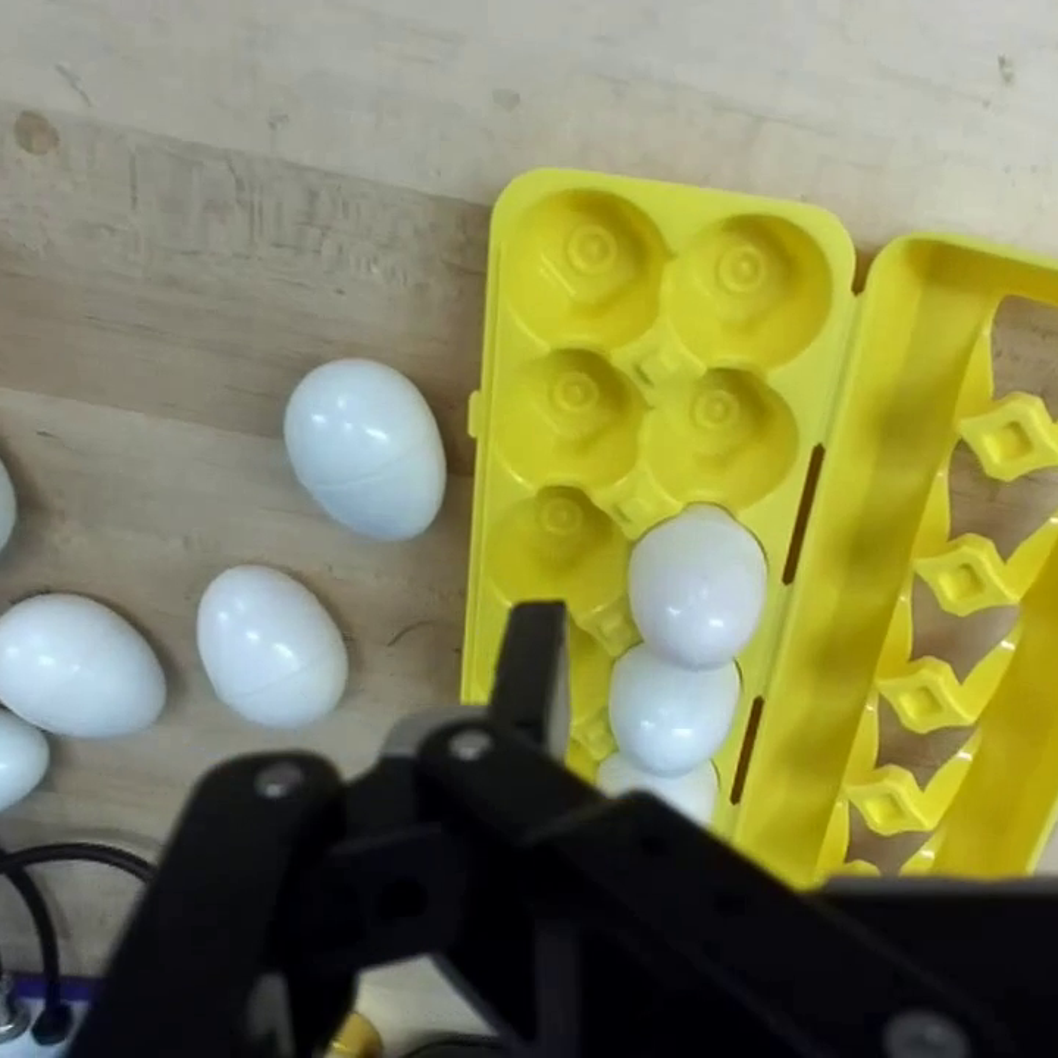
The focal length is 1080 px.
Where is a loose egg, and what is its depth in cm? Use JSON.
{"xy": [366, 447], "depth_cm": 32.1}
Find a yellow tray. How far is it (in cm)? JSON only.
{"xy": [589, 254], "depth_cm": 32.1}
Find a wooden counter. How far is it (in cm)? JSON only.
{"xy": [197, 96], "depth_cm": 30.9}
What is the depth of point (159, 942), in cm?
8.5
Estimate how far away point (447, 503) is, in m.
0.376
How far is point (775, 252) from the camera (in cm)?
31.4
